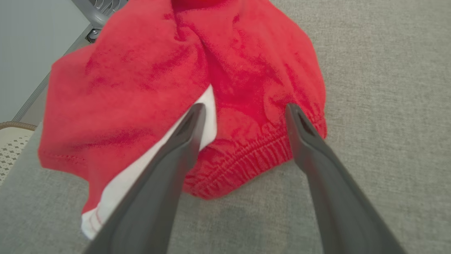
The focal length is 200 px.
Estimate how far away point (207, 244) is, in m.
0.101
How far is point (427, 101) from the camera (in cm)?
12.3
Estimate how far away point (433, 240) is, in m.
0.090
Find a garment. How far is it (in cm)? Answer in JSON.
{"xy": [198, 44], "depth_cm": 11.7}
